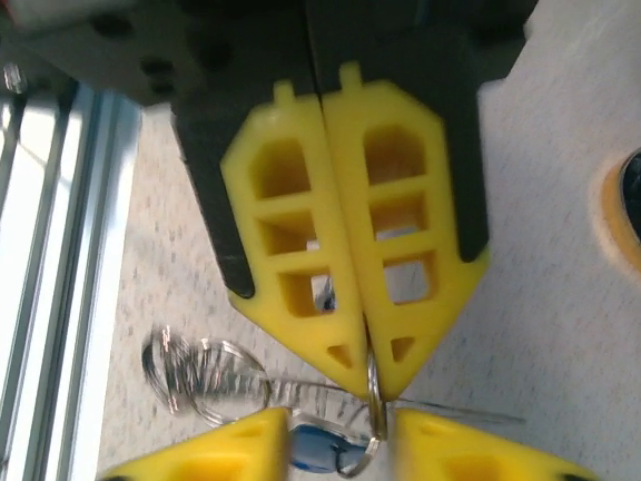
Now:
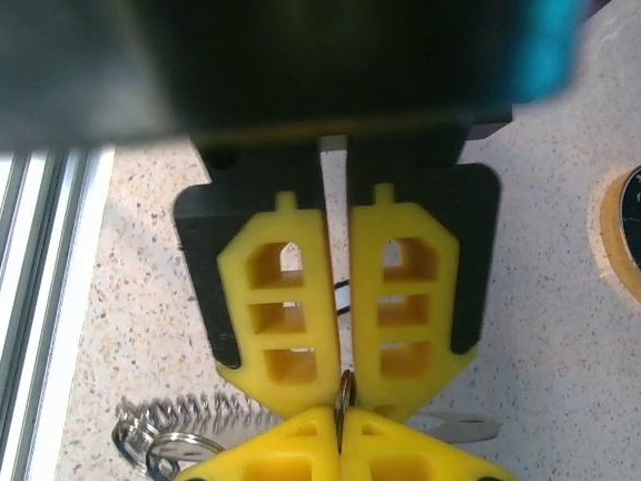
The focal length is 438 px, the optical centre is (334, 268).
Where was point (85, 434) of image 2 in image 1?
[120, 446]
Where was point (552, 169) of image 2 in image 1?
[549, 161]
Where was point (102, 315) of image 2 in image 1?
[130, 332]
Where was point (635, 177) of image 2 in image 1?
[634, 160]
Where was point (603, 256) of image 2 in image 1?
[609, 240]
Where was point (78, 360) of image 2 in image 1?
[110, 375]
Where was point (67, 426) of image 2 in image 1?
[104, 439]
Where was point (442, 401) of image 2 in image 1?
[461, 392]
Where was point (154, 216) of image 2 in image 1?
[172, 233]
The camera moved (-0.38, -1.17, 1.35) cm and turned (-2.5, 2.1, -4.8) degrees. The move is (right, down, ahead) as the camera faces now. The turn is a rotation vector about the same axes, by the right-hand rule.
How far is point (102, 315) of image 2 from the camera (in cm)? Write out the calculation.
Same point in image 1: (130, 332)
Lens distortion: small
With the camera's turn undone = (130, 332) rotated by (2.5, -2.1, 4.8) degrees = (107, 295)
Disparity in y = 295 - 315 = -20 px
Pixels from centre = 295 - 268 = 27 px
Depth = (focal length × move down - pixels from centre × move ahead) / disparity = (438 × (-1.17) - 27 × 1.35) / (-20) = (-512.46 - 36.45) / (-20) = -548.91 / (-20) = 27.4 cm
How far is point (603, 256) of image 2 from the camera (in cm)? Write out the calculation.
Same point in image 1: (609, 240)
Lens distortion: small
With the camera's turn undone = (609, 240) rotated by (2.5, -2.1, 4.8) degrees = (590, 244)
Disparity in x = 590 - 603 = -13 px
Pixels from centre = 590 - 334 = 256 px
Depth = (focal length × move right - pixels from centre × move ahead) / disparity = (438 × (-0.38) - 256 × 1.35) / (-13) = (-166.44 - 345.6) / (-13) = -512.04 / (-13) = 39.4 cm
